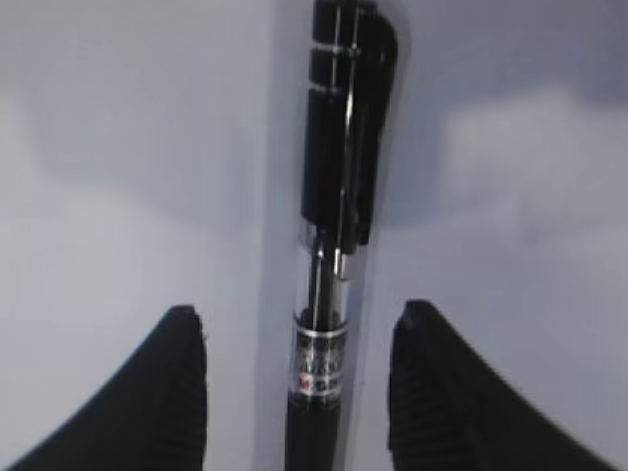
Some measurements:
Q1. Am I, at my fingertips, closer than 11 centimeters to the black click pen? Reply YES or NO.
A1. YES

